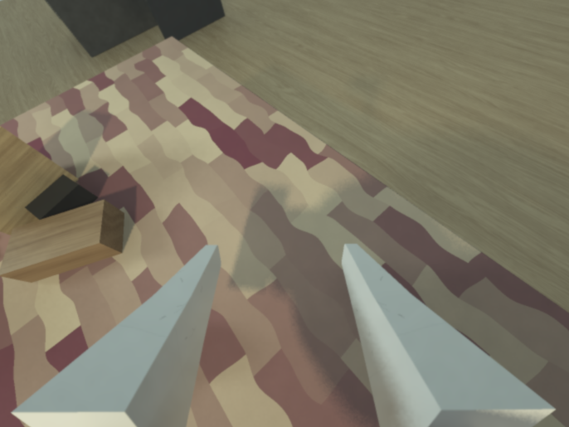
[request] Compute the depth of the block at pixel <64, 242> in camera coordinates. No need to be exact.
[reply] 16 cm
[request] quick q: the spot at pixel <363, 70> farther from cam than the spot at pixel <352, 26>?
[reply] no
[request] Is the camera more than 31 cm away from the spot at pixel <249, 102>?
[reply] no
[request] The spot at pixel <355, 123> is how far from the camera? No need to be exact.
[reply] 103 cm
